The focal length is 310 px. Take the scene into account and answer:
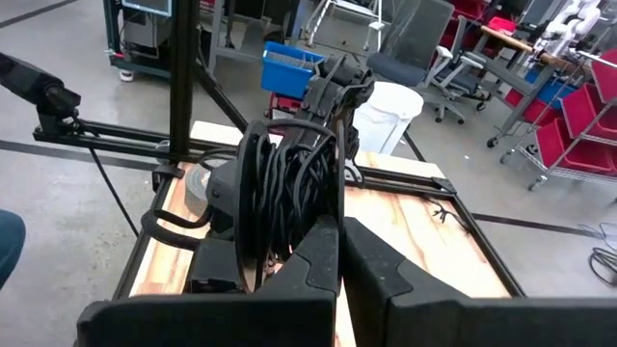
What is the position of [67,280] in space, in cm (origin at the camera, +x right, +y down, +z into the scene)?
(-92.3, 40.1, 117.2)

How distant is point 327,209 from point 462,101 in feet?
16.000

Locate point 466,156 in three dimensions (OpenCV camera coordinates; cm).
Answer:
(153.4, -18.4, 305.1)

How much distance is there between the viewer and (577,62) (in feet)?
9.149

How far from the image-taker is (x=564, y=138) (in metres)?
2.738

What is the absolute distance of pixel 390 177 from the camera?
86.8 centimetres

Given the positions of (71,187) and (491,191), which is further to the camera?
(491,191)

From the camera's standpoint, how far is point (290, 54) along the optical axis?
224.0 cm

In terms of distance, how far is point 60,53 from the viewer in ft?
8.049

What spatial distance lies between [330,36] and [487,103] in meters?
2.513

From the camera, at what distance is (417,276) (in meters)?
0.065

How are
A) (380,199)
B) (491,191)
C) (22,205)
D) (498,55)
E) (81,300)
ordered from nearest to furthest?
1. (380,199)
2. (81,300)
3. (22,205)
4. (491,191)
5. (498,55)

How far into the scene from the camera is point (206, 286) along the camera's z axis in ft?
0.745

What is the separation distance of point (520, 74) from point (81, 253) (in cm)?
418.8

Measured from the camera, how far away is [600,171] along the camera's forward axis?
9.203 feet

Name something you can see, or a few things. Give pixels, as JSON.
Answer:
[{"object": "wound cord", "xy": [288, 197]}]

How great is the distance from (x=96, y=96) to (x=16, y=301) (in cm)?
152.1

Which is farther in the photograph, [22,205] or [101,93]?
[101,93]
